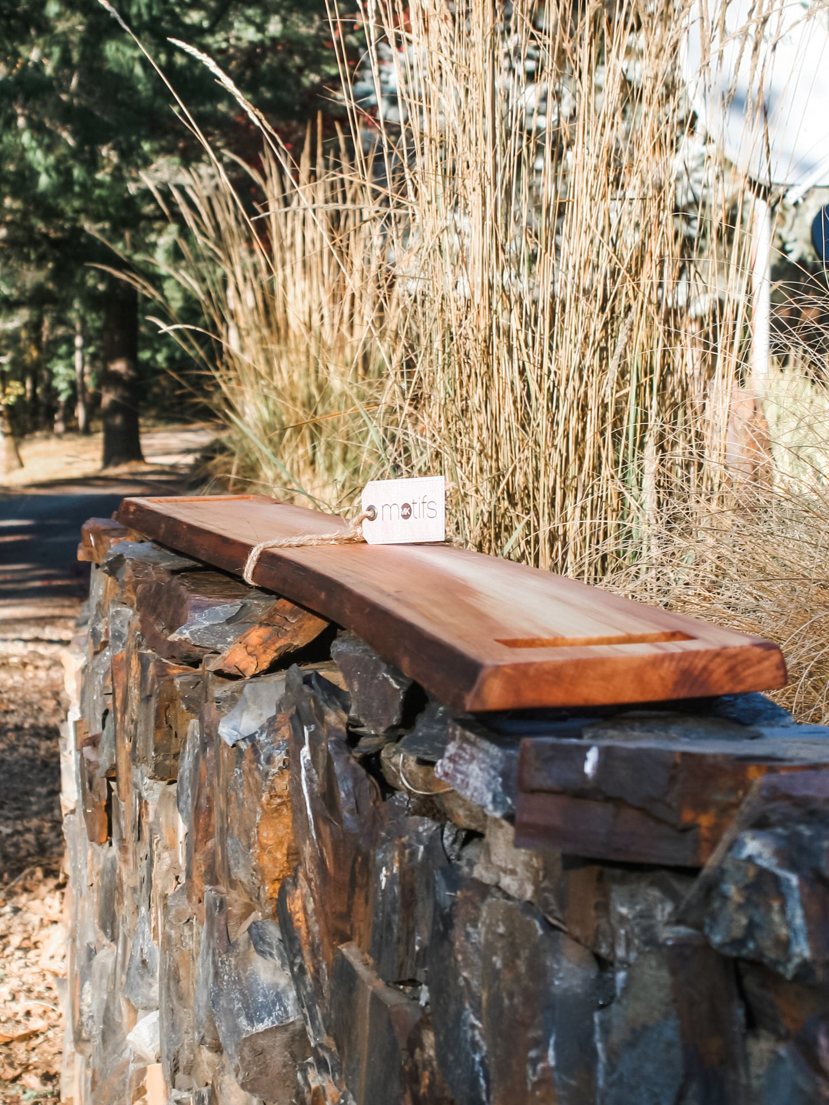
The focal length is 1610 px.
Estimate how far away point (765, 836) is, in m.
0.91
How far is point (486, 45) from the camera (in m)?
1.69
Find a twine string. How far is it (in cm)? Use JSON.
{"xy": [308, 539], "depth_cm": 145.7}
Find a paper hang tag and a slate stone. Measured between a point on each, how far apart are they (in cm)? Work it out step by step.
Paper hang tag: pixel (405, 511), depth ≈ 150.6 cm
Slate stone: pixel (330, 809), depth ≈ 123.0 cm
Difference in the image plane ≈ 24.1 cm
Depth difference = 150.6 − 123.0 = 27.6 cm
Straight-line distance = √(difference in the image plane² + depth difference²) = √(24.1² + 27.6²) = 36.6 cm
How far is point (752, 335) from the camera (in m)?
1.81
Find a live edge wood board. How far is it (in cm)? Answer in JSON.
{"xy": [471, 611], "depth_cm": 115.8}
